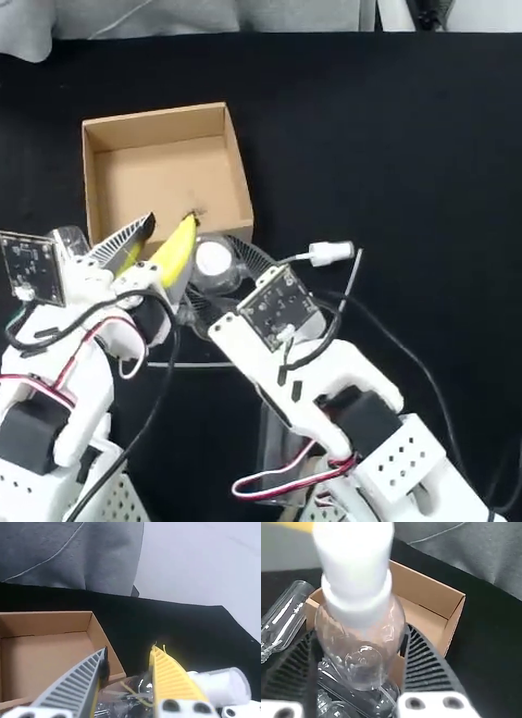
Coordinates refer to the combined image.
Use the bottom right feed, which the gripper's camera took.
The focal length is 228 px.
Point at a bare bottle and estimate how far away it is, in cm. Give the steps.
Position in the image: (283, 617)
Opposite edges: (267, 612), (296, 633)
Size in the image = sqrt((296 - 267)^2 + (633 - 612)^2) = 36 px
Actual size ≈ 4.1 cm
Distance from the camera = focal length * actual size / size in the image = 228 * 4.1 / 36 = 26.0 cm
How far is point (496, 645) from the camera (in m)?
0.33
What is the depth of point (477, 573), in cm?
45.2
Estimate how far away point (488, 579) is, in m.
0.45
